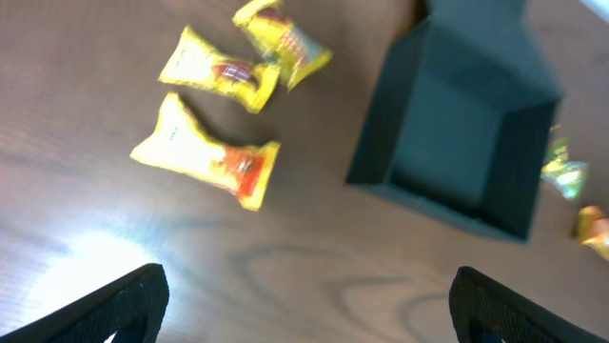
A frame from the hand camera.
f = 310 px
**Question:** From the wrist camera's point of view, how high or low is the crinkled yellow snack packet near [284, 46] relative to the gripper's aim? (in m)
**Answer:** up by 0.050 metres

**Question:** Relative to my gripper, is the crinkled yellow snack packet near [284, 46] on the left or the right?
**Answer:** left

**Question:** How far forward is the crinkled yellow snack packet near [284, 46], measured from the fingertips along where the gripper points? (in m)
**Answer:** about 0.255 metres

